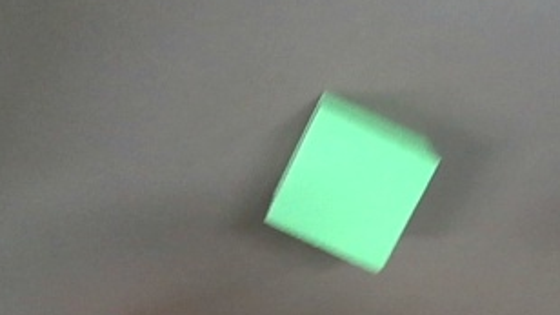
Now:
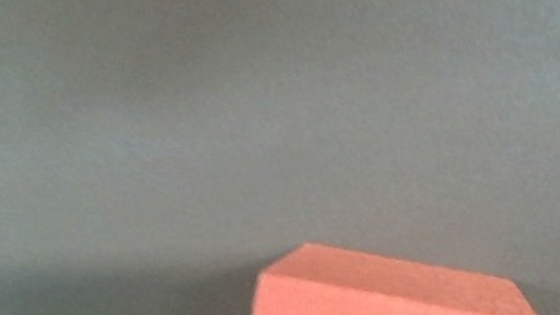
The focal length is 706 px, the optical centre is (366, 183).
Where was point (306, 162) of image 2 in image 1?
out of view
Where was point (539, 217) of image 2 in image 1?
[96, 132]
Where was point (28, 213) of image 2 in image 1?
out of view
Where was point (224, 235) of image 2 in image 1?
out of view
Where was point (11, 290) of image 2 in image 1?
out of view
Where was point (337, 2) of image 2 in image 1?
out of view
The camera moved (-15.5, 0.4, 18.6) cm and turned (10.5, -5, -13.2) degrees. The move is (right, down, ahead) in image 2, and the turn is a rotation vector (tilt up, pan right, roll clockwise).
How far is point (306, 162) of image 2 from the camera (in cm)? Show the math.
Same point in image 1: out of view, so can't triangulate
Depth: about 19.9 cm
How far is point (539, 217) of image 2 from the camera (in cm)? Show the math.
Same point in image 1: (96, 132)
Lens distortion: small
With the camera's turn undone = (96, 132) rotated by (-10.5, 5, 13.2) degrees = (168, 209)
Parallax in x = 168 - 539 = -371 px
Pixels from centre = 168 - 366 = -198 px
Depth = (focal length * move right - pixels from centre * move ahead) / parallax = (706 * (-15.5) - (-198) * 18.6) / (-371) = (-10943 - (-3682.8)) / (-371) = -7260.2 / (-371) = 19.6 cm
